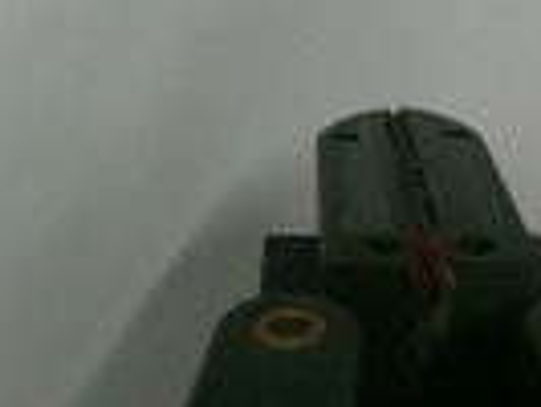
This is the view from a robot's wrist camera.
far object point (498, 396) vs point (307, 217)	Point (307, 217).
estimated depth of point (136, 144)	5.2 in.
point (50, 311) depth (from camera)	5.0 in.
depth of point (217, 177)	5.2 in.
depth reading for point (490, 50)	5.3 in.
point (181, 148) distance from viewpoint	5.2 in.
